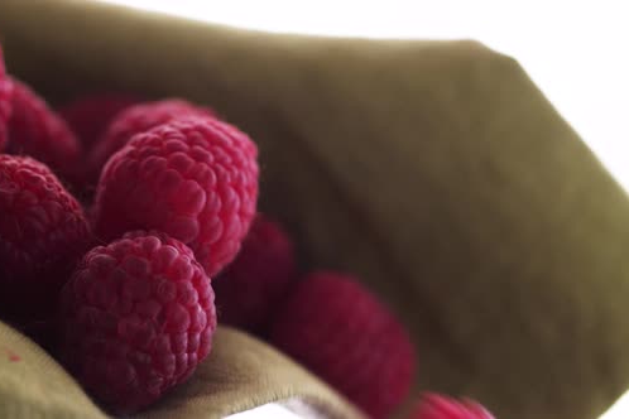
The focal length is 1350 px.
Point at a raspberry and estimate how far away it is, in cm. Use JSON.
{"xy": [135, 319], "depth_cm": 15.5}
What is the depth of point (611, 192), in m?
0.21
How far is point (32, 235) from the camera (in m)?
0.16
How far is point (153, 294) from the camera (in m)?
0.16
